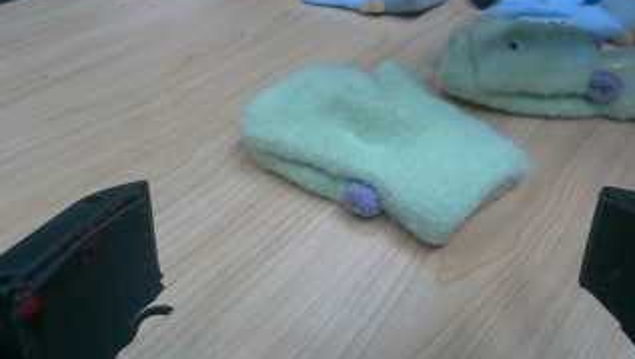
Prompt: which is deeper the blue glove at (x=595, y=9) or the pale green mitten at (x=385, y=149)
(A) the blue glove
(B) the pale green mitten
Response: A

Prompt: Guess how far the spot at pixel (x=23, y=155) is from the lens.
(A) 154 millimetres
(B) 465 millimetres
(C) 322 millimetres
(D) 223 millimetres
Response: D

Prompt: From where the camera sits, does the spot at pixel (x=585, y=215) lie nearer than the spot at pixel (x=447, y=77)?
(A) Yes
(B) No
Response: A

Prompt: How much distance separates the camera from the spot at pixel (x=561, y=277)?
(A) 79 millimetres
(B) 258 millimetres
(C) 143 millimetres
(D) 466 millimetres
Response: C

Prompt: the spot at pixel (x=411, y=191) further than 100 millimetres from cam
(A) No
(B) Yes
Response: B

